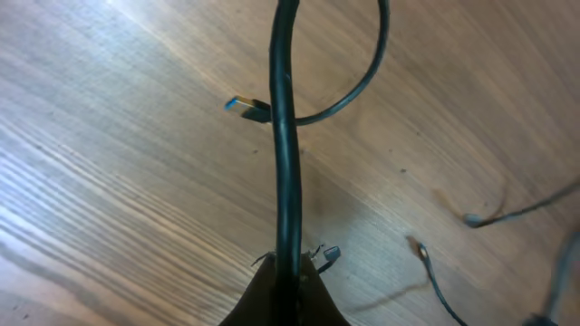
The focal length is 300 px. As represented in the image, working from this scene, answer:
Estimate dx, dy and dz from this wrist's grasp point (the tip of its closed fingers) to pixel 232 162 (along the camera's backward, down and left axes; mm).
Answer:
(-209, -35, 59)

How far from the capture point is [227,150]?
0.301 meters

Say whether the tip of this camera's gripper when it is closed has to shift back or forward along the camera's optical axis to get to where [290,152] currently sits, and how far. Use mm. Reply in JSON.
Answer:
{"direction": "back", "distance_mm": 19}

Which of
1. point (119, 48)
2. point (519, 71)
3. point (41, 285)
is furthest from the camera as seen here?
point (519, 71)

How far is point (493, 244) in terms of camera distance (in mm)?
410

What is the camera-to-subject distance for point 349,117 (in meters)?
0.326

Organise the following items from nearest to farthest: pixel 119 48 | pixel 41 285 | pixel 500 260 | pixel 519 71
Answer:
pixel 119 48, pixel 41 285, pixel 519 71, pixel 500 260

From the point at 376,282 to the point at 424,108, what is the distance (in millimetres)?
224

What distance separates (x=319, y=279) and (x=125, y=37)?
0.283m

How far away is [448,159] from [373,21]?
0.627 ft

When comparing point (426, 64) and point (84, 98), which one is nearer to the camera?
point (84, 98)

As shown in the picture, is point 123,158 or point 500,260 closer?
point 123,158

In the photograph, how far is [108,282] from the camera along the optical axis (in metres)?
0.297

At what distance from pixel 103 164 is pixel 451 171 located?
394 millimetres

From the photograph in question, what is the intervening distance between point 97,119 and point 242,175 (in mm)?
144

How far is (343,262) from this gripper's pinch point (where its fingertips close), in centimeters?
28.3

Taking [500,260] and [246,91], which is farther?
[500,260]

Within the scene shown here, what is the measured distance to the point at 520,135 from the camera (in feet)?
1.270

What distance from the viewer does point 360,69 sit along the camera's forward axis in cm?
31.9

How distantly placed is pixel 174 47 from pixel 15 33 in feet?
0.408

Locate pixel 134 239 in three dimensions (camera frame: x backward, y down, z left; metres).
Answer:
(-0.295, 0.077, 0.158)

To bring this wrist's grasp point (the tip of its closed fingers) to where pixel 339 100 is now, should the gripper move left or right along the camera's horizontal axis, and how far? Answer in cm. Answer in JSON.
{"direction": "right", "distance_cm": 5.4}

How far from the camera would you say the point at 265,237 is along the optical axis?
328 millimetres

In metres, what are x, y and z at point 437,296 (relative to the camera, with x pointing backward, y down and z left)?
(-0.403, 0.184, -0.203)

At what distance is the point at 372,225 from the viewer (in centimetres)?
35.7

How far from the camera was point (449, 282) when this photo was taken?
403 millimetres

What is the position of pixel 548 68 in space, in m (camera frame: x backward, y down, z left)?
(-0.378, -0.125, -0.336)
